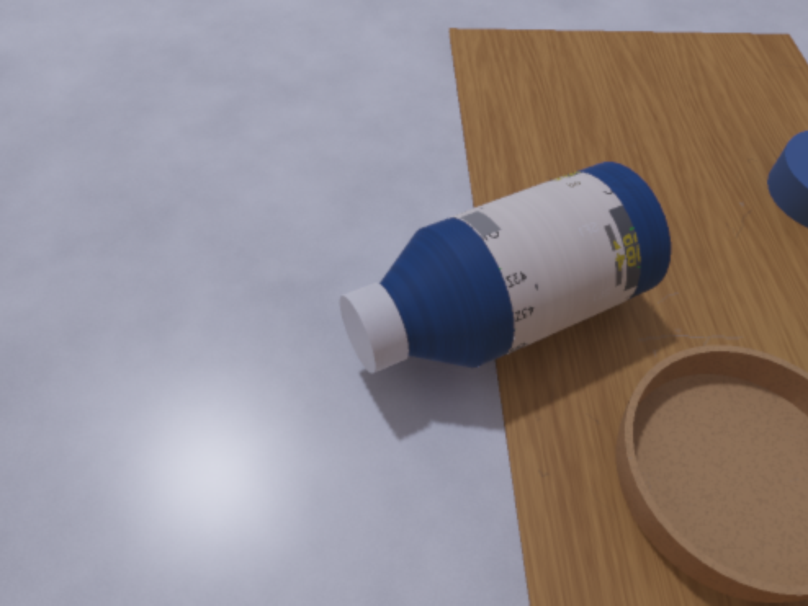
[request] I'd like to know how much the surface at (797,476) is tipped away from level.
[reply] 0°
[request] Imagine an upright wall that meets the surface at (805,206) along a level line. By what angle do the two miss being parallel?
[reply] 0°
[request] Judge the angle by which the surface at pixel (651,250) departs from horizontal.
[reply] 57°
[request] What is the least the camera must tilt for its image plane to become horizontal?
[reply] 36°
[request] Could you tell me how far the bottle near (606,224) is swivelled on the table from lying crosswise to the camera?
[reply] 27°
